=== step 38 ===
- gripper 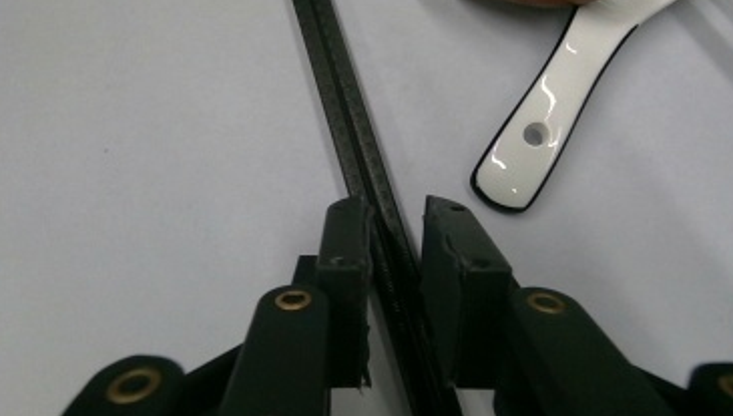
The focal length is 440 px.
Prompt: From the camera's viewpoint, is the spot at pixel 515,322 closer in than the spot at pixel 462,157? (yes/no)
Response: Yes

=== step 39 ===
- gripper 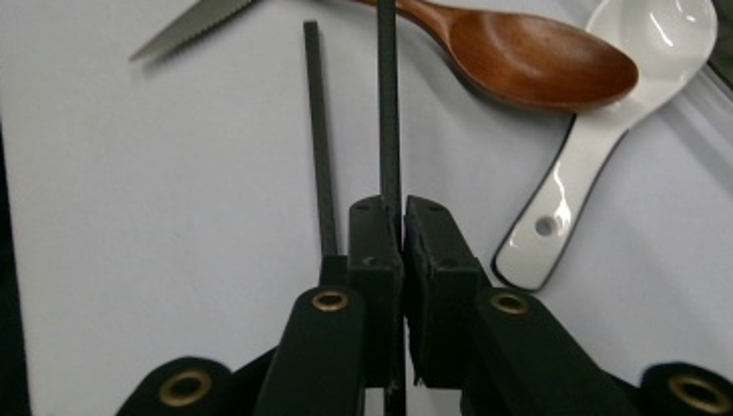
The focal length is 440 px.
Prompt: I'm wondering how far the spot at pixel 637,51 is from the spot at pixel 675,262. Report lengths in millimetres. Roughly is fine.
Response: 83

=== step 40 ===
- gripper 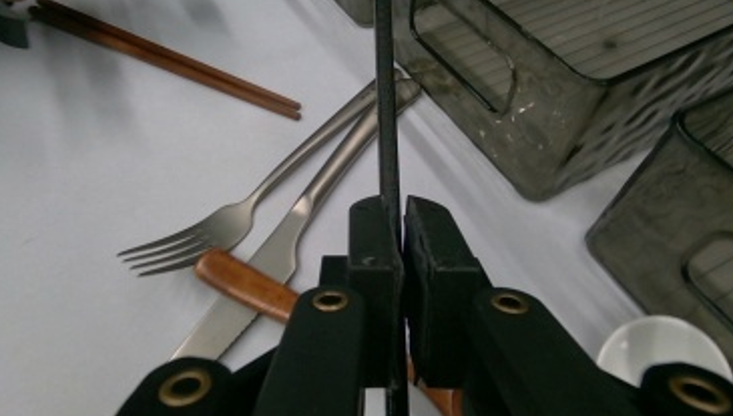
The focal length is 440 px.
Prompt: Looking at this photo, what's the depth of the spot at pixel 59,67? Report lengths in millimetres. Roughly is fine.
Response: 291

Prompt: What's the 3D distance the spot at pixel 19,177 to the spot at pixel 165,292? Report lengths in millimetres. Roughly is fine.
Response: 124

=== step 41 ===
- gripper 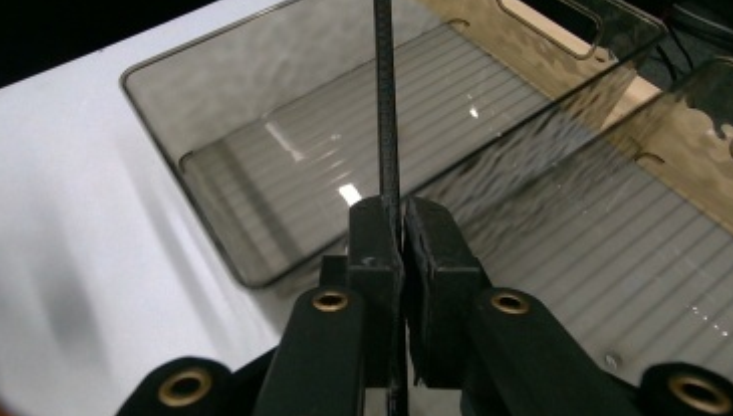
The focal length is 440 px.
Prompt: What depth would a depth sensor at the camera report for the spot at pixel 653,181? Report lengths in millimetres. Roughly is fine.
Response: 274

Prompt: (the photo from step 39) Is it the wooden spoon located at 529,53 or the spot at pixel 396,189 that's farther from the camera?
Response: wooden spoon located at 529,53

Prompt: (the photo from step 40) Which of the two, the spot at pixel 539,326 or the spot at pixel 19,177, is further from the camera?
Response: spot at pixel 19,177

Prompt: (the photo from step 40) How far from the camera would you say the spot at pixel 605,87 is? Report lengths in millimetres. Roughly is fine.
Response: 158

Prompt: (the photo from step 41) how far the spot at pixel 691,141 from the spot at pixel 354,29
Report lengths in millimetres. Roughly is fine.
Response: 222

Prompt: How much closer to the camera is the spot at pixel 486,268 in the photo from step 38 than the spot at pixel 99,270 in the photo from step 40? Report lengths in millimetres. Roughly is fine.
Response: 137

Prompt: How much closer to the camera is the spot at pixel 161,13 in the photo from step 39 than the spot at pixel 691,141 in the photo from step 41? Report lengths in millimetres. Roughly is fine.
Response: 69

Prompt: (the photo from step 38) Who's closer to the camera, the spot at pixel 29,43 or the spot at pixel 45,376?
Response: spot at pixel 45,376

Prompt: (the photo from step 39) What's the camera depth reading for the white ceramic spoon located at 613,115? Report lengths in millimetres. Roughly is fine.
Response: 154

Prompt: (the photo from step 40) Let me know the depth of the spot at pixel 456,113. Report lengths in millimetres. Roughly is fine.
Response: 243

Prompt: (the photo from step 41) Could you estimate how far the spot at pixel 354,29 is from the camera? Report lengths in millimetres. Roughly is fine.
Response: 307

